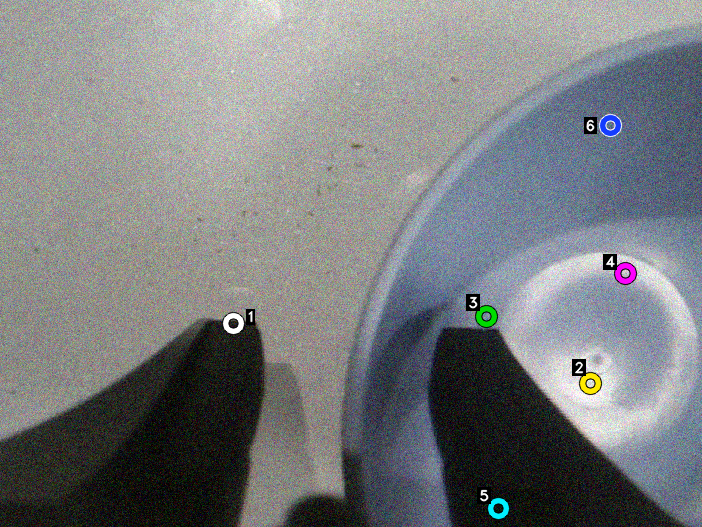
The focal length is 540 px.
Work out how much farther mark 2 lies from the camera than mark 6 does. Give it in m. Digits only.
0.035
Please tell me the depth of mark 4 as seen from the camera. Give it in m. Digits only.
0.144
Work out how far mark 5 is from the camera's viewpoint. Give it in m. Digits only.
0.073
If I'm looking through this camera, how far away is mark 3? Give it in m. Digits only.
0.141
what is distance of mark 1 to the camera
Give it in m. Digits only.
0.109
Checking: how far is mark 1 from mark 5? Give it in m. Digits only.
0.060
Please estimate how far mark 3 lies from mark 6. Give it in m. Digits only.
0.056
